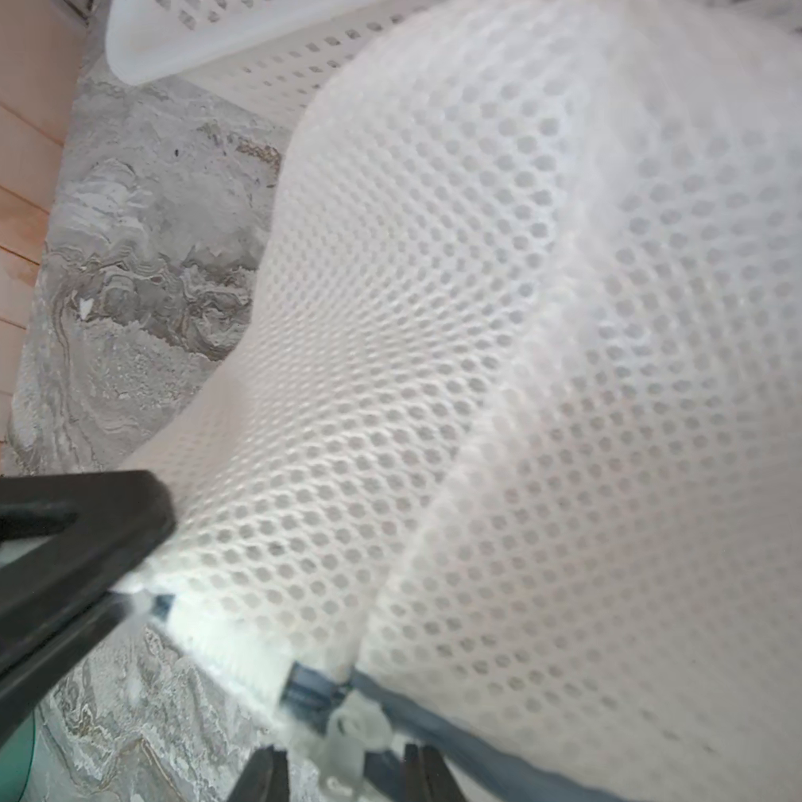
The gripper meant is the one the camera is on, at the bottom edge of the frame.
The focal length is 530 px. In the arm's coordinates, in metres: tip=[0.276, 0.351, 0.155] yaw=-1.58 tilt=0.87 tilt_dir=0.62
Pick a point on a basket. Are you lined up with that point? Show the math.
Basket: pixel (261, 51)
Going straight down, the gripper lands at: (353, 774)
Offset right in the picture ≈ -0.075 m
Offset up in the picture ≈ 0.227 m
Picture right, in the arm's axes = (cos(yaw), sin(yaw)) = (cos(-1.58), sin(-1.58)) = (-0.009, -1.000)
Picture up, in the arm's axes = (-sin(yaw), cos(yaw)) = (1.000, -0.009)
Move = offset right × picture right + offset up × picture up = -0.075 × (-0.009, -1.000) + 0.227 × (1.000, -0.009) = (0.228, 0.073) m
Goal = tip + move = (0.276, 0.351) + (0.228, 0.073) = (0.504, 0.424) m
Length of the move = √(0.228² + 0.073²) = 0.239 m
Lined up (within 0.02 m)? 0.239 ≥ 0.02, so no
